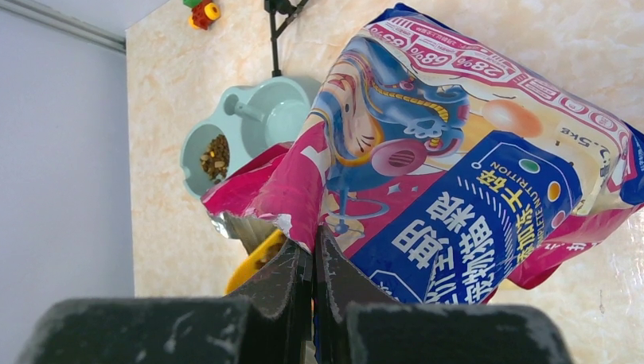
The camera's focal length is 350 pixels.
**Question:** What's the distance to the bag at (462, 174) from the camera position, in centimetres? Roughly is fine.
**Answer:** Roughly 19 cm from the viewpoint.

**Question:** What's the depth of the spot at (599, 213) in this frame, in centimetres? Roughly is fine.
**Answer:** I'd say 24 cm.

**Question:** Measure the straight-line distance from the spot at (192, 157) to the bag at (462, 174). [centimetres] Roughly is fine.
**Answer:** About 53 cm apart.

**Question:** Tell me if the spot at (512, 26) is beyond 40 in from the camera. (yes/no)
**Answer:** No.

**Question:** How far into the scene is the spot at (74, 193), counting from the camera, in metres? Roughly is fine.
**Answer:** 0.74 m.

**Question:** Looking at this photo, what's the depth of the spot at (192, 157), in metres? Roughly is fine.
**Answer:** Looks like 0.61 m.

